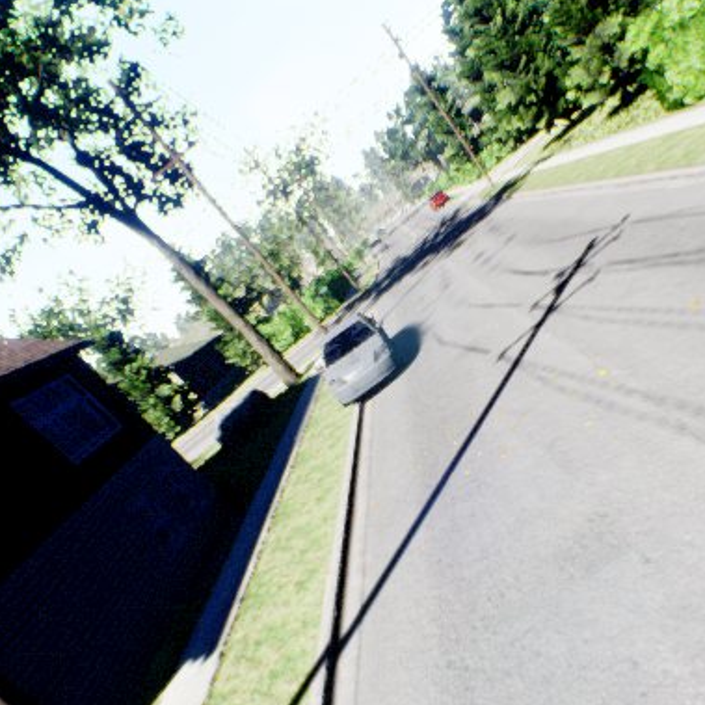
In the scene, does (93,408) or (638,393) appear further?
(93,408)

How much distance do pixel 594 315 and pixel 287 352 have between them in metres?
37.0

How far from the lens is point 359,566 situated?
7.74m

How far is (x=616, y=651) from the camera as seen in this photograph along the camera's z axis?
373 cm

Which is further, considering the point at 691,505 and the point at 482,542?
the point at 482,542

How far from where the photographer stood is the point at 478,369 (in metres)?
11.0

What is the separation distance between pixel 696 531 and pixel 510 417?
13.6ft

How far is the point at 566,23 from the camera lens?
1042 inches

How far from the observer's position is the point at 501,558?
220 inches

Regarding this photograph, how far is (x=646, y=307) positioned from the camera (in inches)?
313

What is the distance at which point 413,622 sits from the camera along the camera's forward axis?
228 inches

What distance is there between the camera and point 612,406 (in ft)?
21.2

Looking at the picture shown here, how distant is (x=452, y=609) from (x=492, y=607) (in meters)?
0.53

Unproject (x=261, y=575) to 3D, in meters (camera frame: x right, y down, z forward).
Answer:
(-1.45, 3.70, 9.76)

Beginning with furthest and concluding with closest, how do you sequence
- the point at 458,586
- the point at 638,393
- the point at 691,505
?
1. the point at 638,393
2. the point at 458,586
3. the point at 691,505

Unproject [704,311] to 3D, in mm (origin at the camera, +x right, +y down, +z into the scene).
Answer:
(4248, -495, 6727)

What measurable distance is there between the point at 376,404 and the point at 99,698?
8.10 metres

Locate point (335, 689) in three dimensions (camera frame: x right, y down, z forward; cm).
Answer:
(-16, 344, 582)

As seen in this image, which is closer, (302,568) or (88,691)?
(302,568)

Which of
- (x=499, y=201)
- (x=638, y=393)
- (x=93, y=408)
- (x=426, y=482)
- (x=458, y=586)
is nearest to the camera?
(x=458, y=586)

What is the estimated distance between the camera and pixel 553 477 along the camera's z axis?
6.13 meters

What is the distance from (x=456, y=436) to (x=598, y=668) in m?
5.41

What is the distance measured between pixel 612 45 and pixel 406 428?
23770 mm
